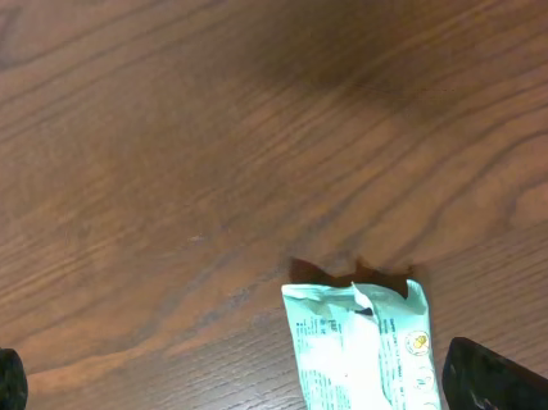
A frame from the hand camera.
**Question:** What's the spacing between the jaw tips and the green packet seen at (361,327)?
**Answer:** The fingertips are 14.4cm from the green packet seen at (361,327).

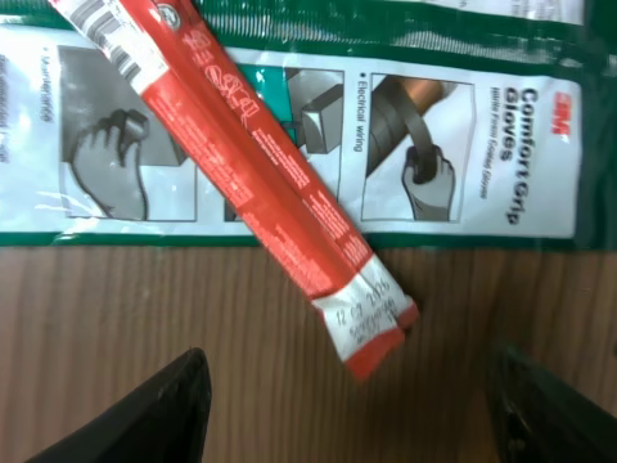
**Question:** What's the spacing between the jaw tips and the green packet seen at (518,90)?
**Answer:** The fingertips are 12.2cm from the green packet seen at (518,90).

